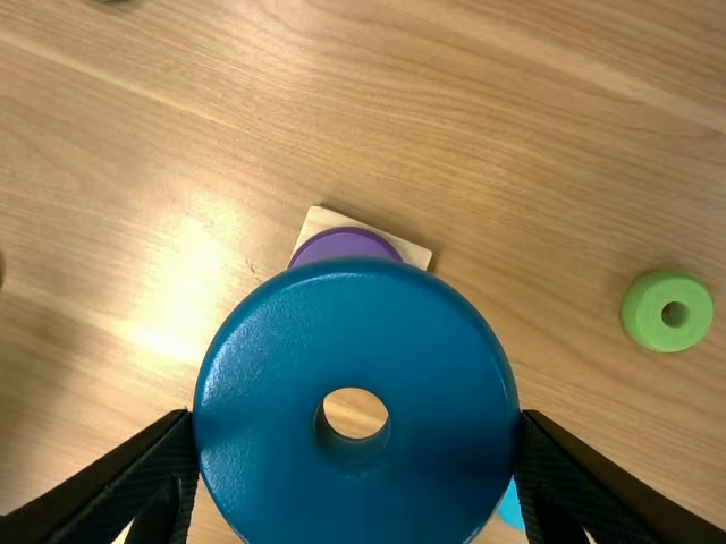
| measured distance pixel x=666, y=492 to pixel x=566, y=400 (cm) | 10.2 |
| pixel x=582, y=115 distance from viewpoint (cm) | 28.3 |
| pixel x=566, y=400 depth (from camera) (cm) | 30.8 |
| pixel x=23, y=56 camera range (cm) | 29.6 |
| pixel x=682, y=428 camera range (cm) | 30.7 |
